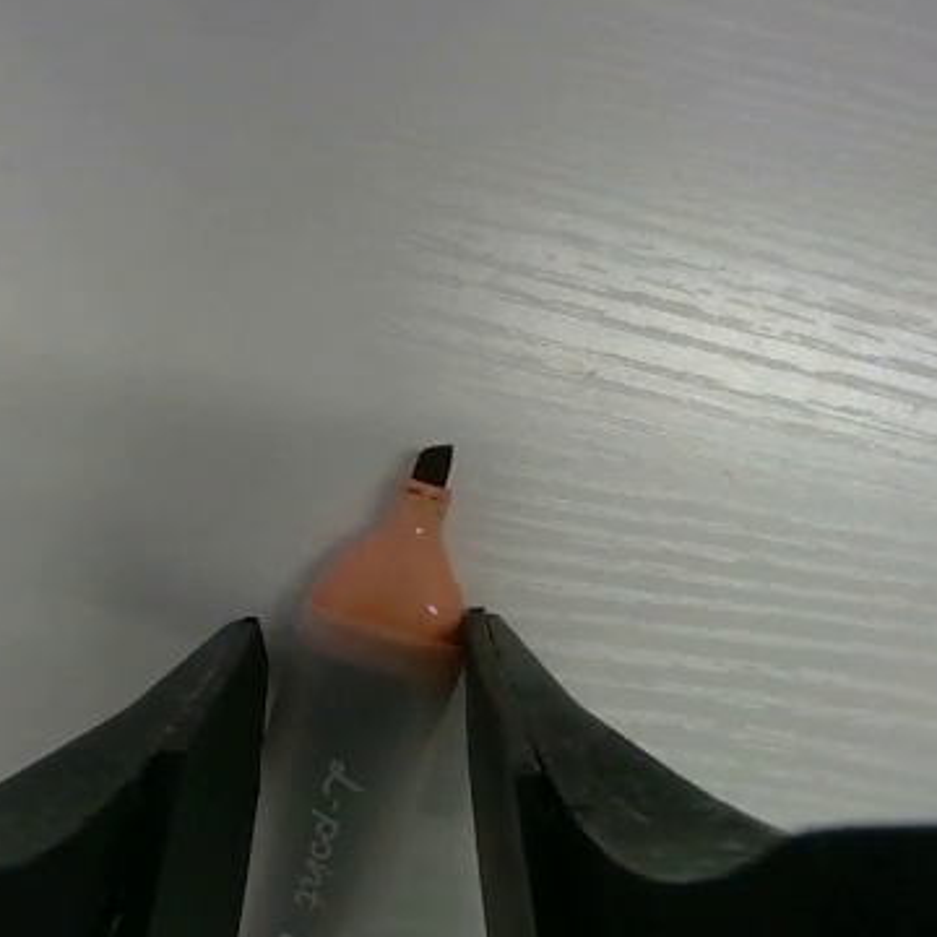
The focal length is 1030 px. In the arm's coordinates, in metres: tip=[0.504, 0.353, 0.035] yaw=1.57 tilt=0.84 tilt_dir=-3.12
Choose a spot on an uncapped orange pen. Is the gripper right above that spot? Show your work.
Uncapped orange pen: pixel (383, 579)
Spot straight below the gripper: (364, 640)
Gap right in the image ≈ 0.004 m
Gap up in the image ≈ 0.010 m
Image right, in the arm's axes = (cos(yaw), sin(yaw)) = (cos(1.57), sin(1.57)) = (0.001, 1.000)
Image up, in the arm's axes = (-sin(yaw), cos(yaw)) = (-1.000, 0.001)
Move = gap right · image right + gap up · image up = 0.004 · (0.001, 1.000) + 0.010 · (-1.000, 0.001) = (-0.010, 0.004) m
New position = tip + move = (0.504, 0.353) + (-0.010, 0.004) = (0.494, 0.357) m
Distance to move = √((-0.010)² + 0.004²) = 0.011 m
Lined up (within 0.02 m)? 0.011 < 0.02, so yes
